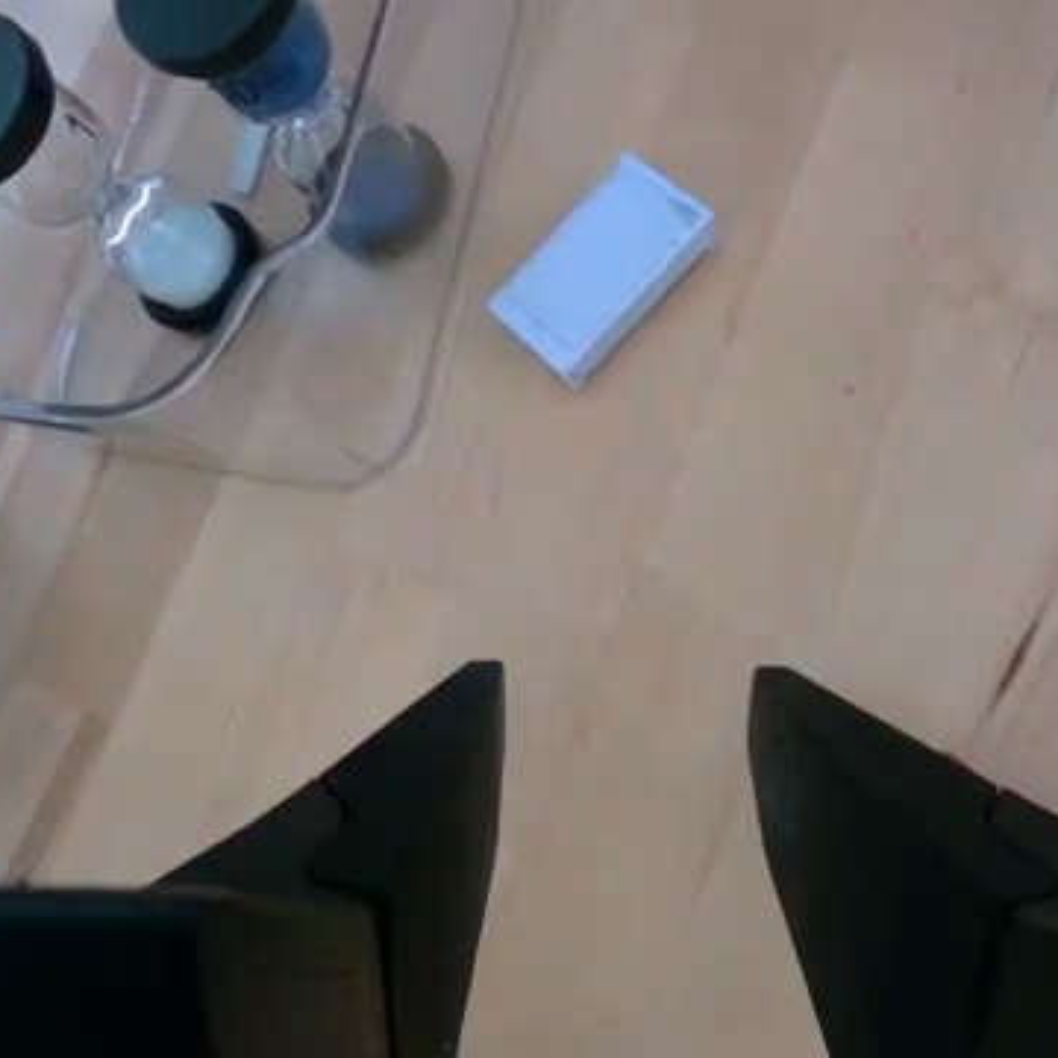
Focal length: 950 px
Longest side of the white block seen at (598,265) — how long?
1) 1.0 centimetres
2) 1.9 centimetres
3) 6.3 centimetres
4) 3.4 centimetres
3
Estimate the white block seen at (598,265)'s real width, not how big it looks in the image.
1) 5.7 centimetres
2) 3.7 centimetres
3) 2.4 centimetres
2
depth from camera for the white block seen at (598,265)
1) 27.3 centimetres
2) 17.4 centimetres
1
